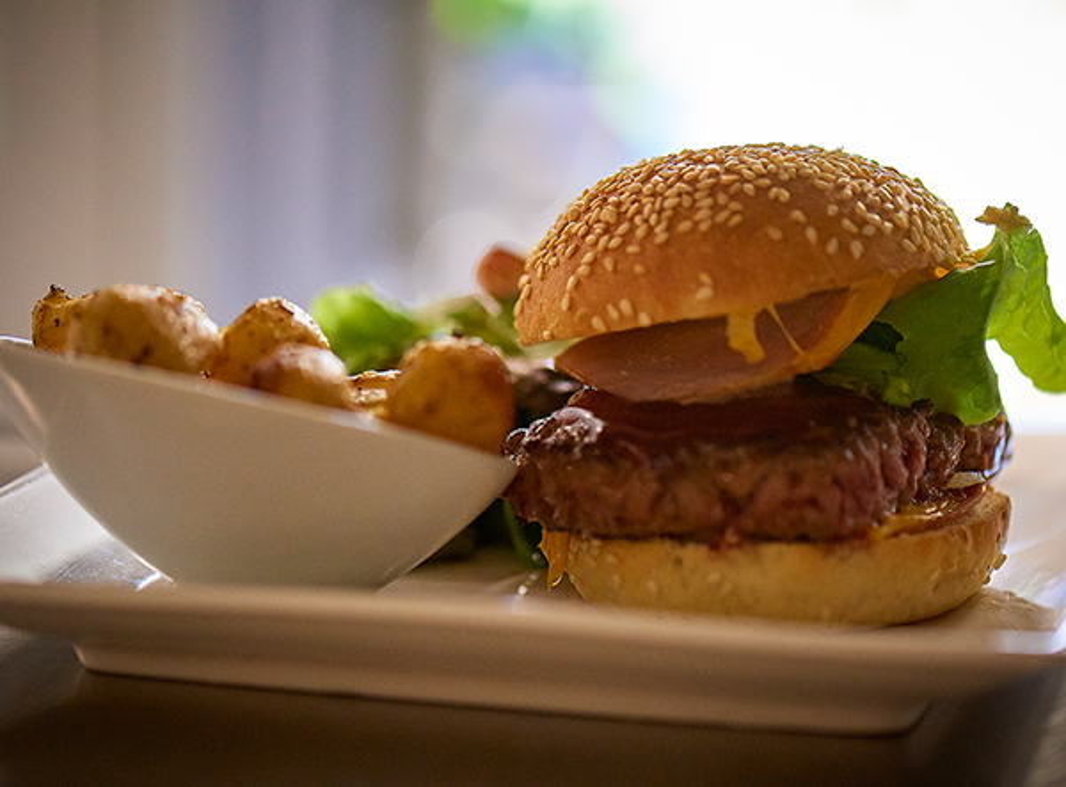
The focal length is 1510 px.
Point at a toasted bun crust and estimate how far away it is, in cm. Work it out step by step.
Pixel: (729, 240)
Edge pixels: (523, 276), (942, 205)
Apparent size = sqrt((942 - 523)**2 + (276 - 205)**2) = 425 px
Physical size ~ 9.5 cm
Distance = focal length * physical size / apparent size = 1510 * 9.5 / 425 = 33.8 cm
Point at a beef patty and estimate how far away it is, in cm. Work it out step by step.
Pixel: (741, 464)
Edge pixels: (517, 475), (1008, 450)
Apparent size = sqrt((1008 - 517)**2 + (475 - 450)**2) = 492 px
Physical size ~ 10.8 cm
Distance = focal length * physical size / apparent size = 1510 * 10.8 / 492 = 33.1 cm
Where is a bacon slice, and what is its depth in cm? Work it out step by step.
Pixel: (727, 347)
Edge pixels: (571, 375), (887, 301)
Apparent size = sqrt((887 - 571)**2 + (375 - 301)**2) = 325 px
Physical size ~ 7.3 cm
Distance = focal length * physical size / apparent size = 1510 * 7.3 / 325 = 33.9 cm
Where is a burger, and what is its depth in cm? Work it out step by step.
Pixel: (766, 389)
Edge pixels: (521, 294), (1006, 496)
Apparent size = sqrt((1006 - 521)**2 + (496 - 294)**2) = 525 px
Physical size ~ 11.7 cm
Distance = focal length * physical size / apparent size = 1510 * 11.7 / 525 = 33.7 cm
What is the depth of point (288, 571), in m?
0.316
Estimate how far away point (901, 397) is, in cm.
34.7
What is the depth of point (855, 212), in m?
0.332
